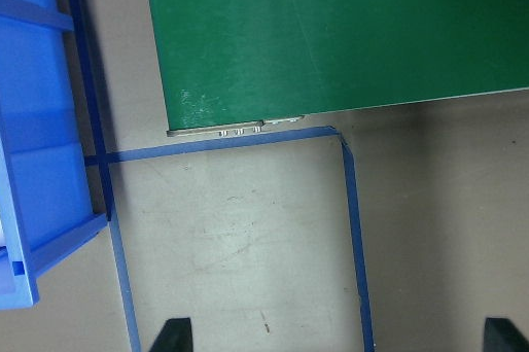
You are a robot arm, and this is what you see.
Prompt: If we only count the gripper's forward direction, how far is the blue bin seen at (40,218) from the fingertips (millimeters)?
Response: 217 mm

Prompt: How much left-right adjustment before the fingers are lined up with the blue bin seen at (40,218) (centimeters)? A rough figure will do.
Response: left: 22 cm

